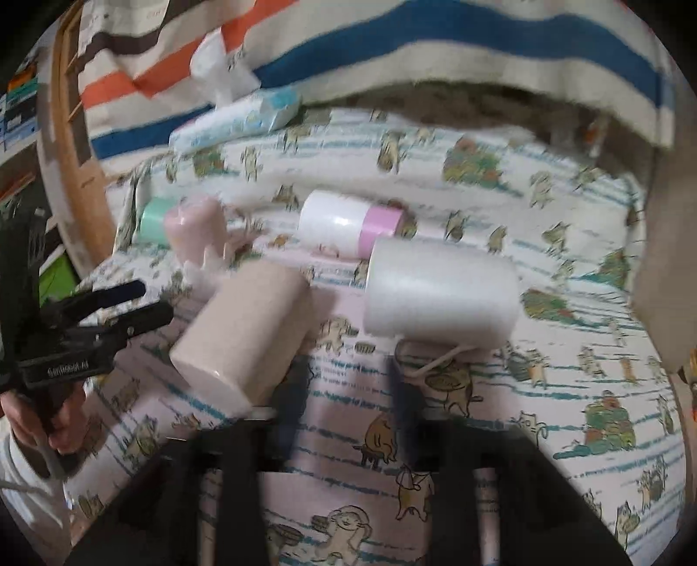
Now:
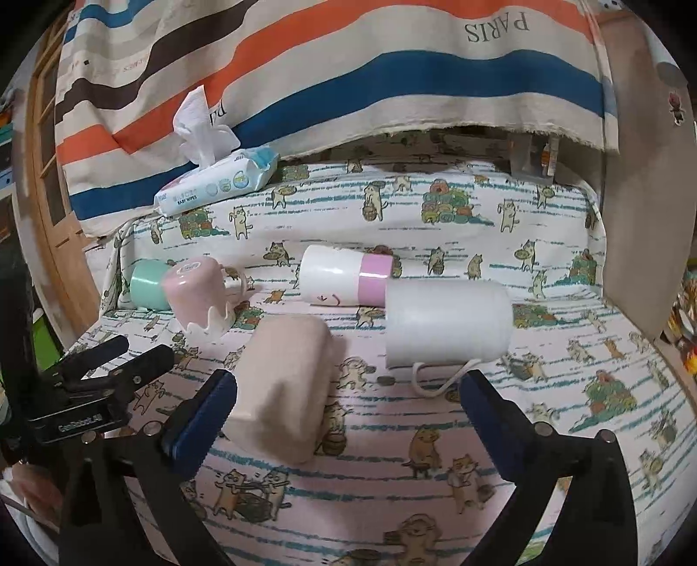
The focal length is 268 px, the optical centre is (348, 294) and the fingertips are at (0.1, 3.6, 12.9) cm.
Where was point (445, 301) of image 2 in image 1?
[440, 269]
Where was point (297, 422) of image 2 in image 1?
[246, 373]
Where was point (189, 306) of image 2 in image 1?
[186, 244]
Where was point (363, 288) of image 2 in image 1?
[364, 242]
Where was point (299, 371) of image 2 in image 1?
[260, 320]
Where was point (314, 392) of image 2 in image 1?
[276, 346]
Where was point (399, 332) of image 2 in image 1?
[380, 295]
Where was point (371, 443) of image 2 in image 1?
[328, 415]
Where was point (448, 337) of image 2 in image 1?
[437, 311]
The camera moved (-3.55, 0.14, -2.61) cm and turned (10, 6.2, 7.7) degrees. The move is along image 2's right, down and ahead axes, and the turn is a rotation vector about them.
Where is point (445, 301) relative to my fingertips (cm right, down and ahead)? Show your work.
Same point in image 1: (440, 269)
Lens distortion: small
With the camera's turn undone = (440, 269) rotated by (-10, -6.2, -7.7) degrees = (407, 306)
Shift in x = 407 − 445 = -38 px
Pixels from centre = 407 − 348 = 59 px
Depth = (focal length × move right − pixels from centre × move ahead) / shift = (268 × (-3.55) − 59 × (-2.61)) / (-38) = (-951.4 − (-153.99)) / (-38) = -797.41 / (-38) = 21.0 cm
Right of the camera ≈ 8.0 cm
Down from the camera ≈ 0.6 cm
Offset = (right, down, depth) − fingertips = (8.0, 0.6, 21.0) − (0.1, 3.6, 12.9) = (7.9, -3.0, 8.1) cm
Between the fingers? no
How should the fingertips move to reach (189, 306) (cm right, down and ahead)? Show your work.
Same point in image 1: (186, 244)
Lens distortion: too large to triangulate
Depth by eye ≈ 28.1 cm
Right of the camera ≈ -19.1 cm
Down from the camera ≈ 1.5 cm
Offset = (right, down, depth) − fingertips = (-19.1, 1.5, 28.1) − (0.1, 3.6, 12.9) = (-19.2, -2.1, 15.2) cm
Between the fingers? no
